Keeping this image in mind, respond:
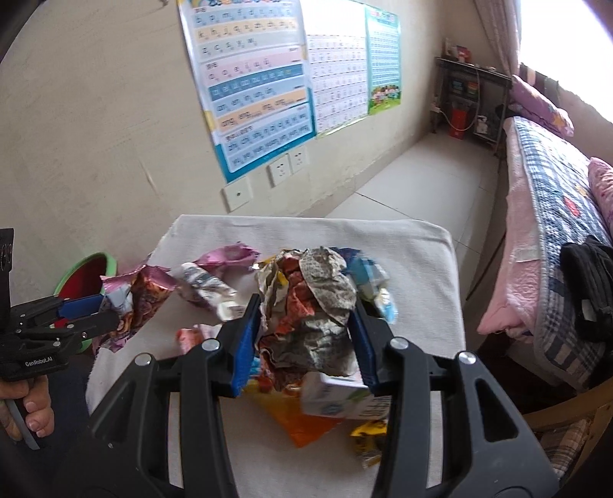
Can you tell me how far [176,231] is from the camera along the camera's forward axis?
17.48 inches

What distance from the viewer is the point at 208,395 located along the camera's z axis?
0.050 metres

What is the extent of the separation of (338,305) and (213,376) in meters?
0.058

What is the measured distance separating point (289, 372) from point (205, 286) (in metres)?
0.219

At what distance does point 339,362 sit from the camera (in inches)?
3.86

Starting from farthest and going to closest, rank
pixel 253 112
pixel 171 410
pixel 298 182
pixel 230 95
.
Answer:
pixel 298 182 > pixel 253 112 > pixel 230 95 > pixel 171 410

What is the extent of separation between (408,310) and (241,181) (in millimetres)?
605

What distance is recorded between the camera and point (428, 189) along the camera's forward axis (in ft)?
3.925

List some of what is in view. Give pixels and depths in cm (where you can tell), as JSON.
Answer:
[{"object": "pink bag", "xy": [134, 299], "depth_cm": 16.2}, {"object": "bed", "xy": [552, 214]}]

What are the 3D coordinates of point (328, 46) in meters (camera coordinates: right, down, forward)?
(0.084, -0.708, 0.644)

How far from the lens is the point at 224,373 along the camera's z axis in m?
0.067

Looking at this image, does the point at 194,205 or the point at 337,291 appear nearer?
the point at 337,291

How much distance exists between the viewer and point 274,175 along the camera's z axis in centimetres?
79.0

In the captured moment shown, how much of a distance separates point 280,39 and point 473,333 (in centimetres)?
92.0

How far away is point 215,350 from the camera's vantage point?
7.3 cm

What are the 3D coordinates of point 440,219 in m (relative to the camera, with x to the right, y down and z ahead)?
(0.671, -0.103, 1.028)

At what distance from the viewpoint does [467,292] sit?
726 millimetres

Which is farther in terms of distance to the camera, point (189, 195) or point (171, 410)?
point (189, 195)
